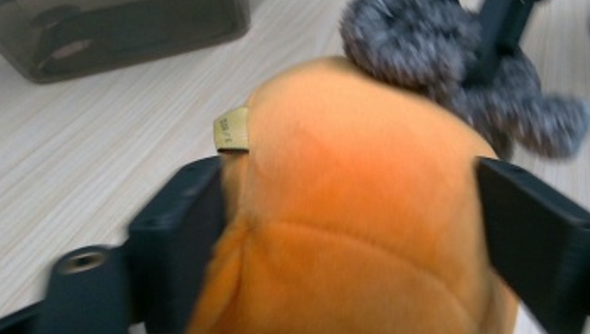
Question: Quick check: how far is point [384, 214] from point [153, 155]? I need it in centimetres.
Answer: 19.7 cm

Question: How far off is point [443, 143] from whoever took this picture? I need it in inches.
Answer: 3.8 in

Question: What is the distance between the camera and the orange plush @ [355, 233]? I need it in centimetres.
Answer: 7.9 cm

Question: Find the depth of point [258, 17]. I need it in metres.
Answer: 0.353 m

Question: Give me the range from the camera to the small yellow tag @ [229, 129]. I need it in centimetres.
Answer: 9.8 cm

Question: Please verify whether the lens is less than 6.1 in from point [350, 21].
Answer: Yes

